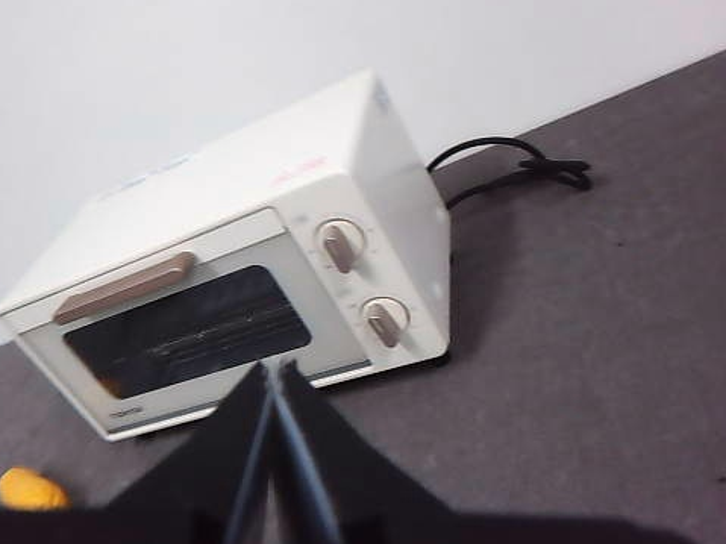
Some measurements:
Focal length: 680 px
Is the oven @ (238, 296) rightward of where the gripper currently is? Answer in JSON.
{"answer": false}
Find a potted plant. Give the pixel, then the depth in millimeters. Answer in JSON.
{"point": null, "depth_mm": null}
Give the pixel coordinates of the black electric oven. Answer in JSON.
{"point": null}
